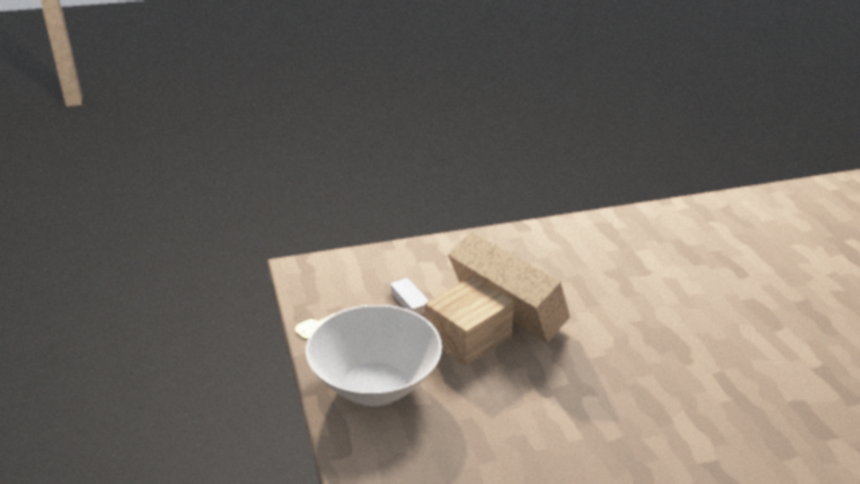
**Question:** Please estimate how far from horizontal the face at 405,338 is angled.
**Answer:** About 54 degrees.

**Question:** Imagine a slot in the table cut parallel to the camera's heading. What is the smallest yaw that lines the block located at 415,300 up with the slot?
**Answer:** About 30 degrees.

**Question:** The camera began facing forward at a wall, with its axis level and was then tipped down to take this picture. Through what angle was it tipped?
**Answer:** About 33 degrees.

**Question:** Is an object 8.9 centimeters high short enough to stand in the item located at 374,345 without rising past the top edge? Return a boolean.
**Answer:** False

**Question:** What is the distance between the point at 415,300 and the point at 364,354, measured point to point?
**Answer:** About 11.0 centimeters.

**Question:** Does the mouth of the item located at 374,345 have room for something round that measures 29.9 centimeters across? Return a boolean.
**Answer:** False

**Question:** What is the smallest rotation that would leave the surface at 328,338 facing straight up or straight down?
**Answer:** About 59 degrees.

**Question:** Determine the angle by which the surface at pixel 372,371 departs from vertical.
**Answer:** About 90 degrees.

